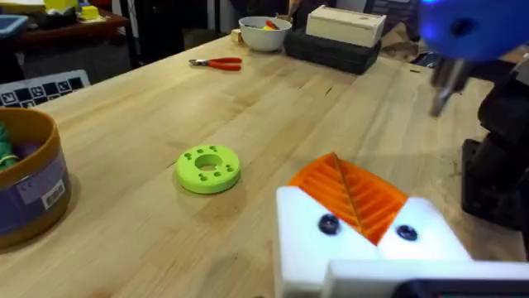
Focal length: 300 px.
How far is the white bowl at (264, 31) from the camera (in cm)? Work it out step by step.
Physical size ≈ 12.5 cm
Edges: (241, 34), (286, 34)
Size in the image = 286 - 241 = 45 px
Depth = focal length × physical size / size in the image = 300 × 12.5 / 45 = 83.3 cm
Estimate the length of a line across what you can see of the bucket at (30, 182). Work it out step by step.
Physical size ≈ 14.4 cm
Edges: (35, 110), (35, 236)
Size in the image = 236 - 110 = 126 px
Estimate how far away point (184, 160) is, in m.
0.420
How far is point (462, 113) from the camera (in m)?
0.646
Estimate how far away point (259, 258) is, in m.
0.326
